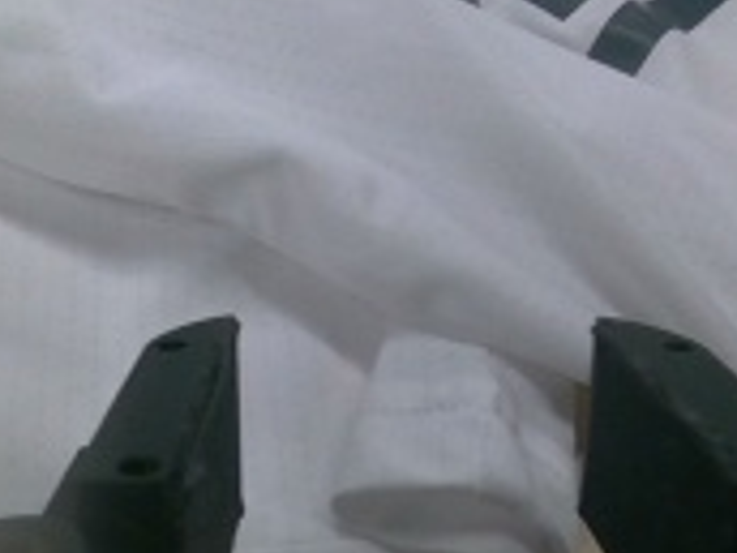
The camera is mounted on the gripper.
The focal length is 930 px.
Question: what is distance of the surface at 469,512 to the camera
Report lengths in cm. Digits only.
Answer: 11

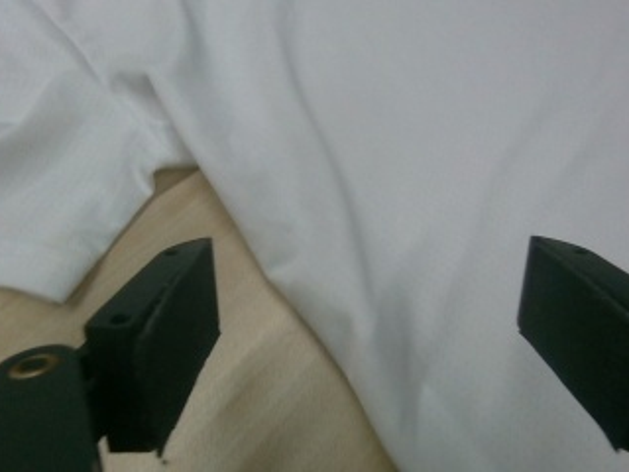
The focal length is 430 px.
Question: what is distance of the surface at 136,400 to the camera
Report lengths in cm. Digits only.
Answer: 7

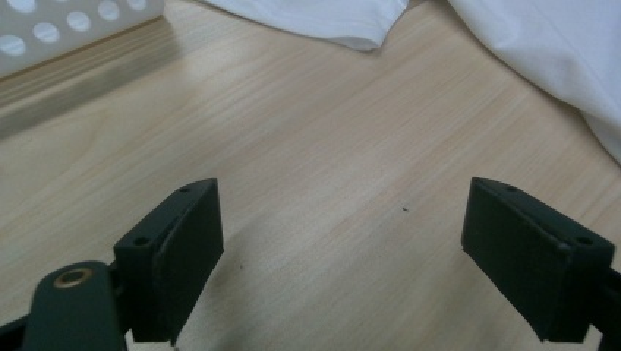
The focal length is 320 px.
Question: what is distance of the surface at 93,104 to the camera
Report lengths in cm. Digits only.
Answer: 15

